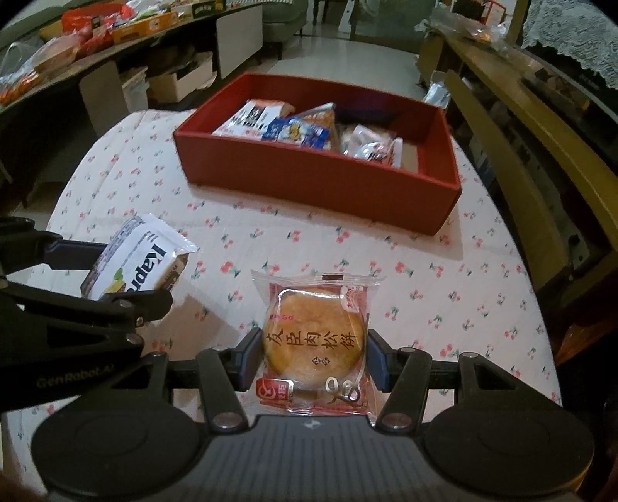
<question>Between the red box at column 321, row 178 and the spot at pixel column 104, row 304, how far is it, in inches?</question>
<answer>8.2 in</answer>
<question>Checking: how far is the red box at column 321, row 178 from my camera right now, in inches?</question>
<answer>10.1 in</answer>
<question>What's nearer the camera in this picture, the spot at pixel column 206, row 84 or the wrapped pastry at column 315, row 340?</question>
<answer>the wrapped pastry at column 315, row 340</answer>
